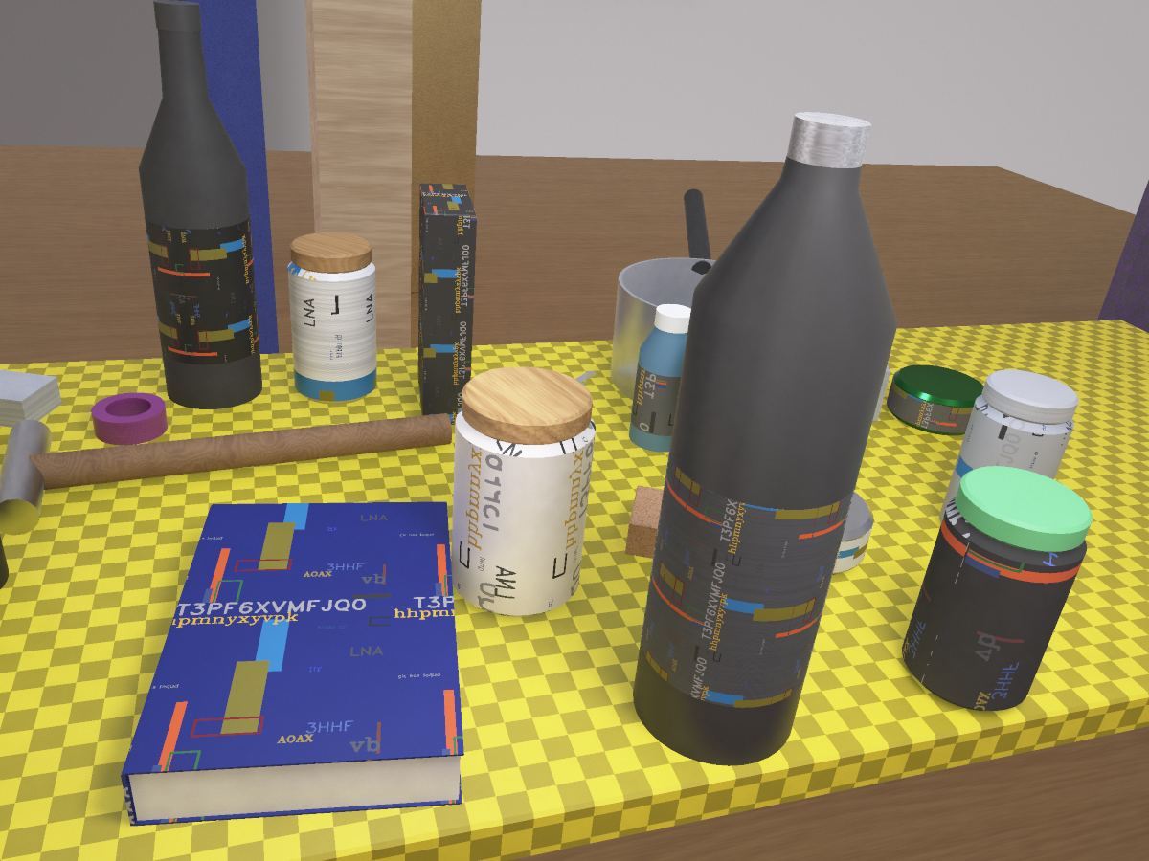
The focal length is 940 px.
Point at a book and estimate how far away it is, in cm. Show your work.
Pixel: (304, 669)
Endpoints: (157, 666), (455, 646)
Size in the image = √((455 − 157)² + (666 − 646)²) = 299 px
Real size ≈ 14.6 cm
Depth = focal length × real size ÷ size in the image = 940 × 14.6 ÷ 299 = 45.9 cm
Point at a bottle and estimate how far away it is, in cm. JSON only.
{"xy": [765, 455], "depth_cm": 39.8}
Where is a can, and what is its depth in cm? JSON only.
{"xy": [934, 398], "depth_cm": 83.1}
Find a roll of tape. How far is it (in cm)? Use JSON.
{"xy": [129, 418], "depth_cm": 70.6}
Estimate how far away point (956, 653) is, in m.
0.52
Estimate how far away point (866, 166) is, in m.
5.76
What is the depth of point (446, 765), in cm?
43.5
